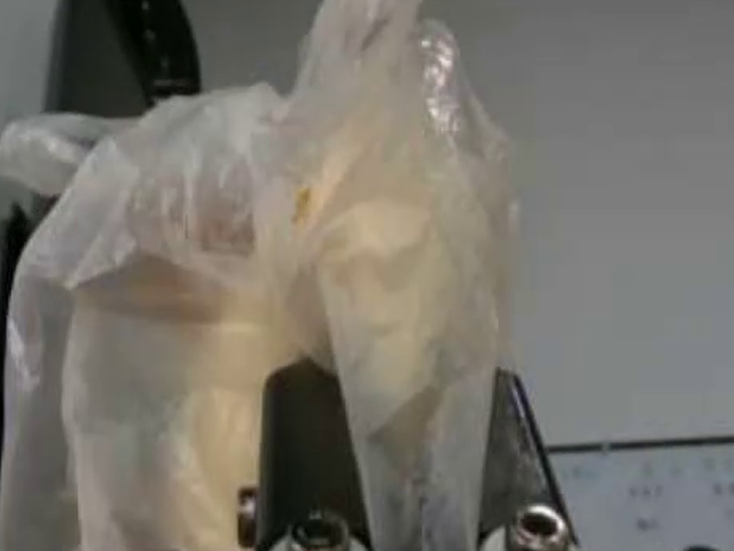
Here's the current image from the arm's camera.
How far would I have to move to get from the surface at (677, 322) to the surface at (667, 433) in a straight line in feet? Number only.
0.9
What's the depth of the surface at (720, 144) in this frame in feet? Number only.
9.3
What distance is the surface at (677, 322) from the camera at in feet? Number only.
8.7
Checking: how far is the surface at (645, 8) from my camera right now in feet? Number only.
9.8
